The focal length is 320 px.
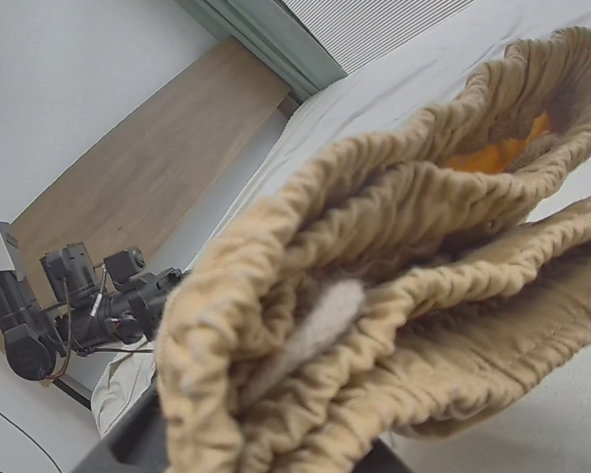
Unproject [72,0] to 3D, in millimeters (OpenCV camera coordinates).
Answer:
(-885, -935, 871)

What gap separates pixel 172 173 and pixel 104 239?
322mm

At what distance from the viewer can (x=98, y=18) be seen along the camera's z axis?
94.7 centimetres

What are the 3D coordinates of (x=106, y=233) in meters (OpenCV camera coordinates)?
(-0.574, 0.007, 0.882)

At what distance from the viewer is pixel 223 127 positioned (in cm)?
116.9

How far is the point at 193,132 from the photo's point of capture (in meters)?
1.092

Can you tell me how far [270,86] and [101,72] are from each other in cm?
73.0

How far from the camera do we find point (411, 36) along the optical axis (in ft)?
3.544

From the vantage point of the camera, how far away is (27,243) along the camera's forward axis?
73.7 centimetres

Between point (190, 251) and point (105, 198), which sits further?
point (190, 251)

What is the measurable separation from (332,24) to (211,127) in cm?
67.9

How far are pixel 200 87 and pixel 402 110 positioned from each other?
82.8cm

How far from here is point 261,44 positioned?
1.224 meters

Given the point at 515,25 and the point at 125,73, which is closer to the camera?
the point at 515,25

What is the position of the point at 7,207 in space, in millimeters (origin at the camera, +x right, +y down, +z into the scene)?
(-891, -56, 753)

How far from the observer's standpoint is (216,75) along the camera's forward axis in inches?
46.54

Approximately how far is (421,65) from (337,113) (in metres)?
0.305

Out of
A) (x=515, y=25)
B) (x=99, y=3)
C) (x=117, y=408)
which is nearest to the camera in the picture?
(x=515, y=25)

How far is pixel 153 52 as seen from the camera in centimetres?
110.0

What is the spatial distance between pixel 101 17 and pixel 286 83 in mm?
885

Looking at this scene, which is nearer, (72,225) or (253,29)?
(72,225)

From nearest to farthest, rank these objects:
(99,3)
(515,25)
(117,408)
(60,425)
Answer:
(515,25) < (117,408) < (60,425) < (99,3)

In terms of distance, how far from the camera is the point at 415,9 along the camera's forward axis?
98.6 centimetres
